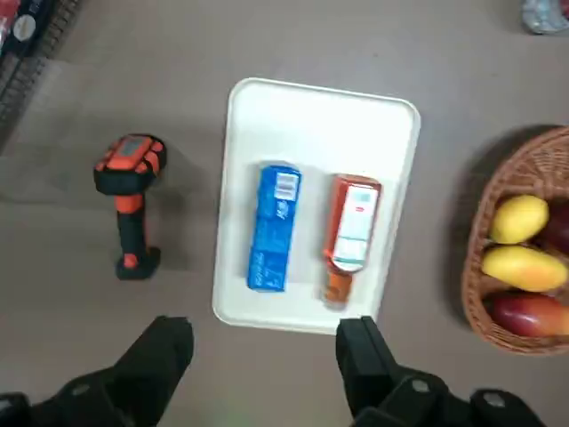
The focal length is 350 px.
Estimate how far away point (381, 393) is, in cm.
10.2
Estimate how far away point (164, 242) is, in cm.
52.8
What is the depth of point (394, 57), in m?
0.461
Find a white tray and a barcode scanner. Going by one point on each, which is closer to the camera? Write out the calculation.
White tray: pixel (329, 132), depth ~ 48.6 cm
Barcode scanner: pixel (133, 162), depth ~ 41.5 cm
Comparison: 41.5 < 48.6
Closer to the camera: barcode scanner
